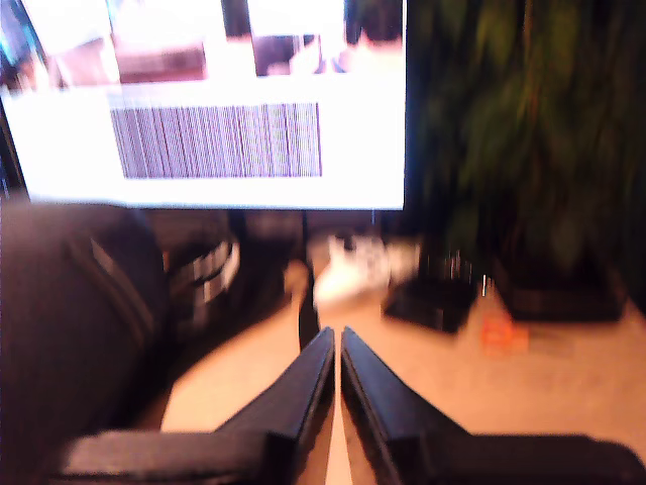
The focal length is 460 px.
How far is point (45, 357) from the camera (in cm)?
36.9
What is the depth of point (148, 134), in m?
0.582
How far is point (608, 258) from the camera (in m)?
0.533
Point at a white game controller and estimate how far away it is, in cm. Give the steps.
Pixel: (364, 265)
Edges: (323, 271), (416, 271)
Size in pixels = 416 - 323 = 93 px
True size: about 12.4 cm
Distance = focal length * true size / size in pixels = 460 * 12.4 / 93 = 61.3 cm
